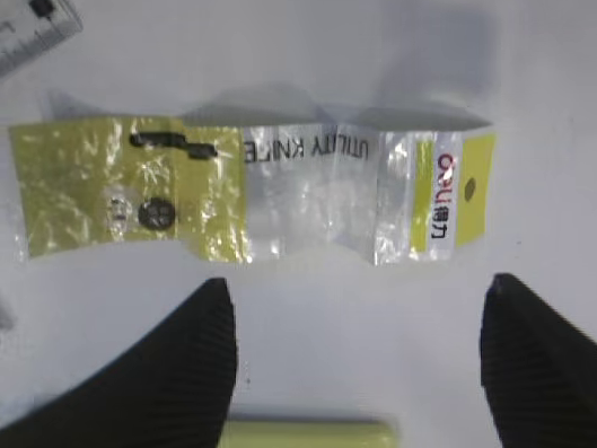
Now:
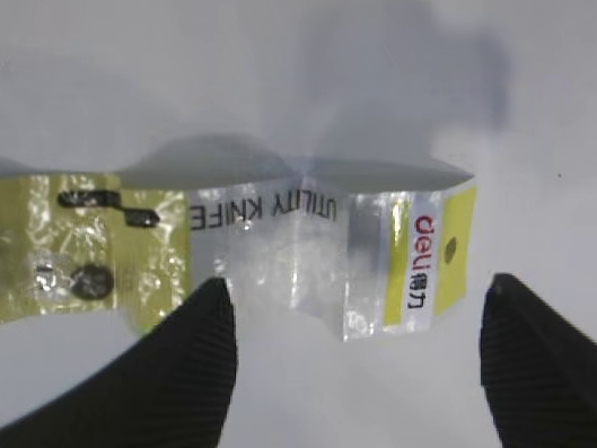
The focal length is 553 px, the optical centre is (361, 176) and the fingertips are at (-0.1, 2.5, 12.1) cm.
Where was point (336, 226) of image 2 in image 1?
[368, 164]
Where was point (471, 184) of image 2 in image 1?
[489, 131]
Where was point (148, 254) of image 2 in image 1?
[208, 184]
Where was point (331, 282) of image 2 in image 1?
[363, 216]
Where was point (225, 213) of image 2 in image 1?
[272, 150]
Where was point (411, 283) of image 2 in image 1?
[434, 215]
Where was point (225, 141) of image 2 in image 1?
[272, 89]
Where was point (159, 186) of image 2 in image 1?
[217, 124]
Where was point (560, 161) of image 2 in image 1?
[570, 111]
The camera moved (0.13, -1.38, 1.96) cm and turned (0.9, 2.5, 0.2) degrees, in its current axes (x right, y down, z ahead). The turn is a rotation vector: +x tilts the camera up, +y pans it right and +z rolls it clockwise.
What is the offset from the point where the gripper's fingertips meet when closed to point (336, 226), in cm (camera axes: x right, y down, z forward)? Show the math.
Same point in image 1: (368, 164)
Lens distortion: small
Corrected for the turn = (368, 164) rotated by (-0.9, -2.5, -0.2) degrees = (344, 173)
Parallax in y = 173 − 226 = -53 px
Pixels from centre = 173 − 176 = -3 px
Depth = (focal length × move down − pixels from centre × move ahead) ÷ parallax = (553 × (-1.38) − (-3) × 1.96) ÷ (-53) = (-763.14 − (-5.88)) ÷ (-53) = -757.26 ÷ (-53) = 14.3 cm
Right of the camera = (x − centre x) × depth ÷ focal length = (336 − 361) × 14.3 ÷ 553 = -0.6 cm
Down from the camera = (y − centre y) × depth ÷ focal length = (226 − 176) × 14.3 ÷ 553 = 1.3 cm
From the fingertips = (right, down, depth) − fingertips = (-0.6, 1.3, 14.3) − (-0.1, 2.5, 12.1) = (-0.5, -1.2, 2.2) cm
Is that point where the fingertips would close? no
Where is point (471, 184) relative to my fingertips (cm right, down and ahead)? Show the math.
Same point in image 1: (489, 131)
Lens distortion: small
Corrected for the turn = (489, 131) rotated by (-0.9, -2.5, -0.2) degrees = (464, 140)
Parallax in y = 140 − 184 = -44 px
Pixels from centre = 140 − 176 = -36 px
Depth = (focal length × move down − pixels from centre × move ahead) ÷ parallax = (553 × (-1.38) − (-36) × 1.96) ÷ (-44) = (-763.14 − (-70.56)) ÷ (-44) = -692.58 ÷ (-44) = 15.7 cm
Right of the camera = (x − centre x) × depth ÷ focal length = (471 − 361) × 15.7 ÷ 553 = 3.1 cm
Down from the camera = (y − centre y) × depth ÷ focal length = (184 − 176) × 15.7 ÷ 553 = 0.2 cm
From the fingertips = (right, down, depth) − fingertips = (3.1, 0.2, 15.7) − (-0.1, 2.5, 12.1) = (3.2, -2.3, 3.6) cm
Is that point where the fingertips would close? no
